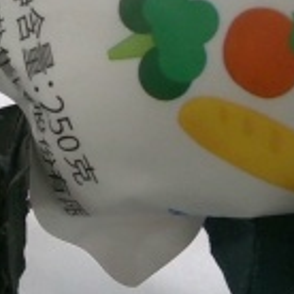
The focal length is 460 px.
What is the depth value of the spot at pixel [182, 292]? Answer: Its depth is about 184 mm.
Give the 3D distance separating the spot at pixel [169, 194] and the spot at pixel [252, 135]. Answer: roughly 18 mm
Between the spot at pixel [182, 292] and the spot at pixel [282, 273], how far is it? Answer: Straight line: 105 mm.
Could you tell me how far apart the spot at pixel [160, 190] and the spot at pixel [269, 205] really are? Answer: Looks like 17 mm.
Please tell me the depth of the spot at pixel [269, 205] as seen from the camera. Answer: It's about 74 mm away.
